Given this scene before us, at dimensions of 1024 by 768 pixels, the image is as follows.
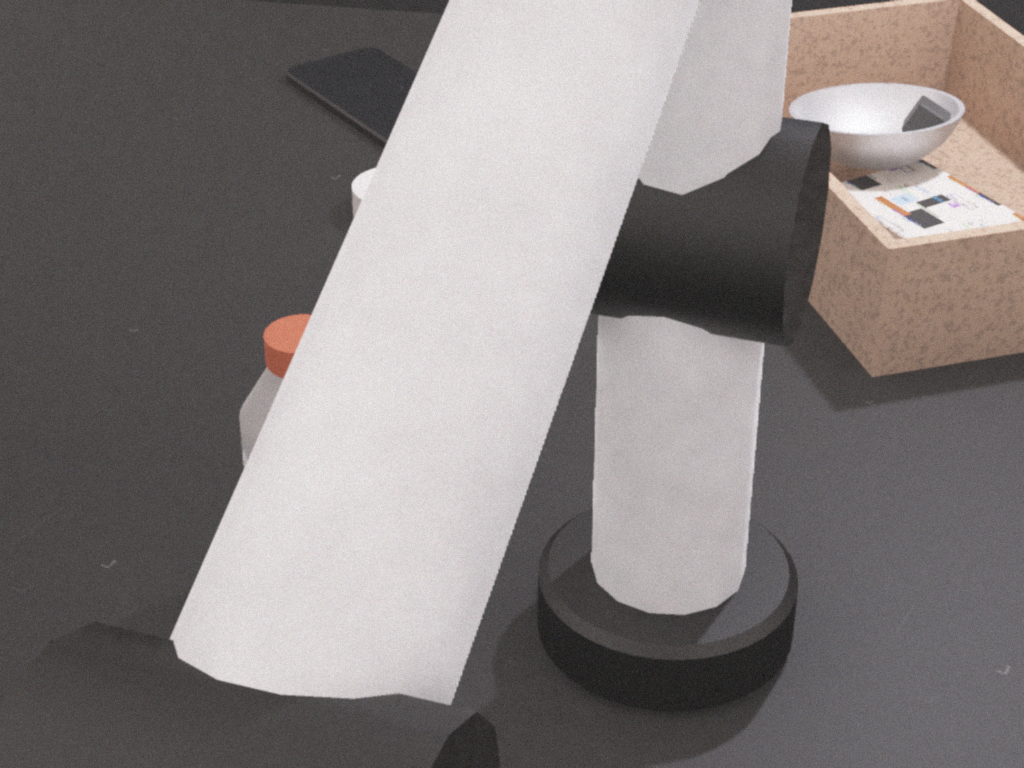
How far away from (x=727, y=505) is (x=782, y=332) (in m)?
0.095

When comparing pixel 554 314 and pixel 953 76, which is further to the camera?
pixel 953 76

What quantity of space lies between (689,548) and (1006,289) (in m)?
0.311

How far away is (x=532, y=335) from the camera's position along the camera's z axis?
0.427 meters

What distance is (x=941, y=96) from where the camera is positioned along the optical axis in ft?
3.639

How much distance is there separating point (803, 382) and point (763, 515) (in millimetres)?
118

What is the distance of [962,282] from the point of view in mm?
934

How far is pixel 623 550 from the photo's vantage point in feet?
2.397

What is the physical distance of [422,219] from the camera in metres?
0.431

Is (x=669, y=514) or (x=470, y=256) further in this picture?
(x=669, y=514)

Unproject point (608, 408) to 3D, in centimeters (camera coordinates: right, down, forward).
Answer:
(3.7, 0.9, 70.5)

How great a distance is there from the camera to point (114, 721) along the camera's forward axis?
0.367m

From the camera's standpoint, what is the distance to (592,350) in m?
0.973

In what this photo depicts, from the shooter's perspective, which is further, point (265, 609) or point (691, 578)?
point (691, 578)

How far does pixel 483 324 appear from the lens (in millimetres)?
419

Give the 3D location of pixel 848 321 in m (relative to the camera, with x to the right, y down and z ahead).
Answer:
(0.177, -0.033, 0.968)

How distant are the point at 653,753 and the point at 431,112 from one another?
0.351m
